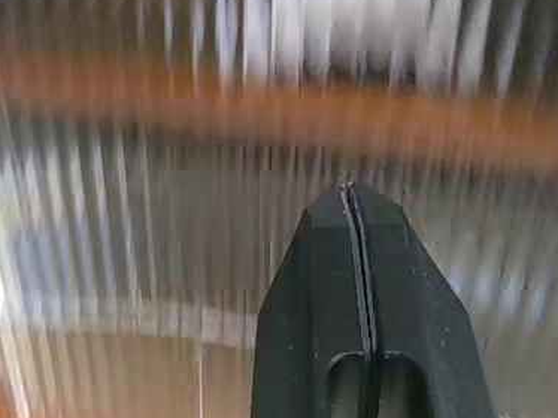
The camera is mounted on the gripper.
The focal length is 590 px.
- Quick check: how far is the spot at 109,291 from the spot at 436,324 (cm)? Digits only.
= 16.9
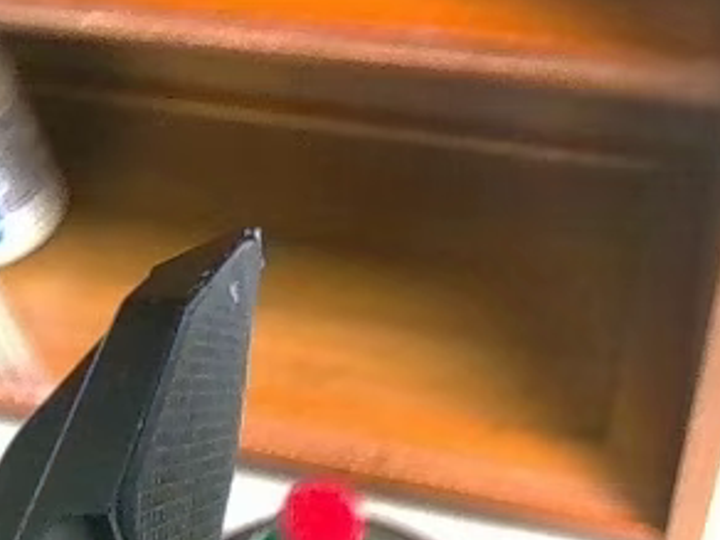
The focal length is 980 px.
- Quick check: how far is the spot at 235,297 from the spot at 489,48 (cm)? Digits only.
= 13.0
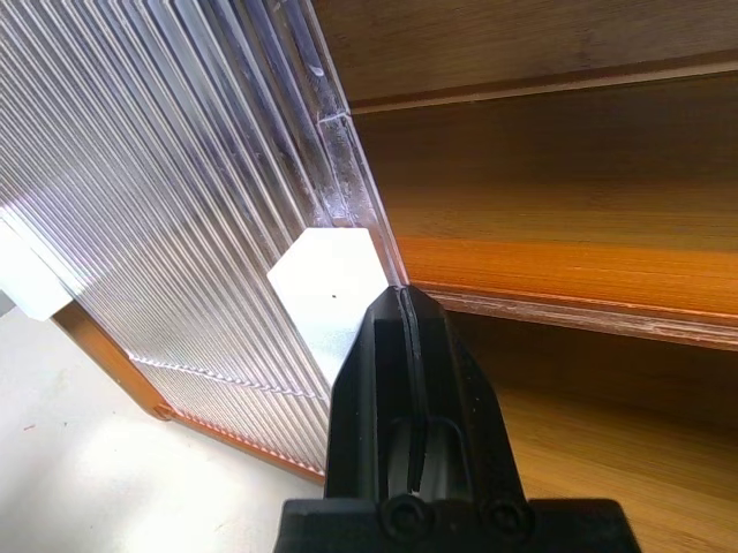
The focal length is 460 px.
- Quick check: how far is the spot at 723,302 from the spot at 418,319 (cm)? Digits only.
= 18.8
